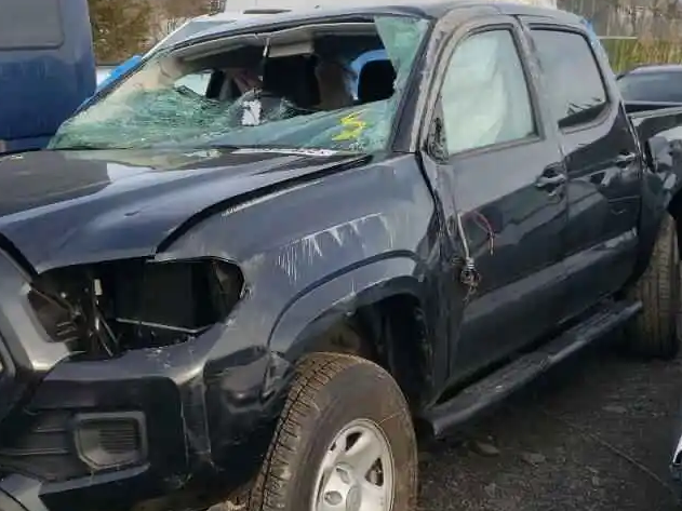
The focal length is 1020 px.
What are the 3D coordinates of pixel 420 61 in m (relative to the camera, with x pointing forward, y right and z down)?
(3.75, 0.28, -0.70)

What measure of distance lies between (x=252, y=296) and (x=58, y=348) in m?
0.52

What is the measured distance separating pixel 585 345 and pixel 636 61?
1758 cm

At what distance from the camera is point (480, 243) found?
3754 millimetres

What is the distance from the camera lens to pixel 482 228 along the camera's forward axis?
3779 mm

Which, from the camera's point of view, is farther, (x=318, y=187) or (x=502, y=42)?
(x=502, y=42)

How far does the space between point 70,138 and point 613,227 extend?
101 inches

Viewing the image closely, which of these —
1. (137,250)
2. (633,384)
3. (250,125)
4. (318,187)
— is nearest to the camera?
(137,250)

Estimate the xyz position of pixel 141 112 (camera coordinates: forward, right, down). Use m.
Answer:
(4.20, -0.83, -0.59)

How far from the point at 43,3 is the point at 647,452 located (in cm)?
407

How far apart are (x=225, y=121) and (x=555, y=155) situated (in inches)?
55.0

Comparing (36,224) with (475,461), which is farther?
(475,461)

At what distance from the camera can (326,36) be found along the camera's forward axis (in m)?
4.19

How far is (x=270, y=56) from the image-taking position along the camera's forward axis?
14.2 feet

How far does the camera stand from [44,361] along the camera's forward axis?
8.30 feet

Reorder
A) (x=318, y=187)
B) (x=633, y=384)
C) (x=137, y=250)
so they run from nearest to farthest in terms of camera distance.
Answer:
(x=137, y=250) < (x=318, y=187) < (x=633, y=384)

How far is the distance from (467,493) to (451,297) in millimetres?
1046

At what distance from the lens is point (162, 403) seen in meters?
2.51

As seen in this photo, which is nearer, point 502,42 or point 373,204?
point 373,204

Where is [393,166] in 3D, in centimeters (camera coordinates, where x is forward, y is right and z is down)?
(341, 17, -29)

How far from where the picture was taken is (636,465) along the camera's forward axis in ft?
14.8

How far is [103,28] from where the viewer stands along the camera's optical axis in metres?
20.5

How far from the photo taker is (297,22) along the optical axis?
4.22 metres
